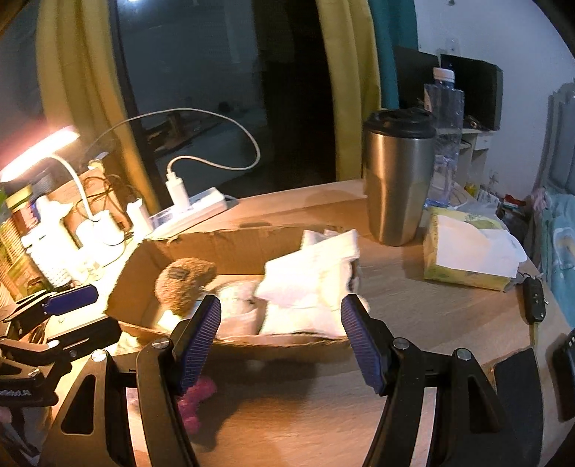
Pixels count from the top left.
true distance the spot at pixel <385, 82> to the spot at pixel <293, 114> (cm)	39.1
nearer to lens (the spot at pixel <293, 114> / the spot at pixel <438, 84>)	spot at pixel <438, 84>
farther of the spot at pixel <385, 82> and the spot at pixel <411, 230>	spot at pixel <385, 82>
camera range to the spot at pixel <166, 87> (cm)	54.2
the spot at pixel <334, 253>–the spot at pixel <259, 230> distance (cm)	8.4
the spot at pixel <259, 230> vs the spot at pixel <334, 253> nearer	spot at pixel <334, 253>
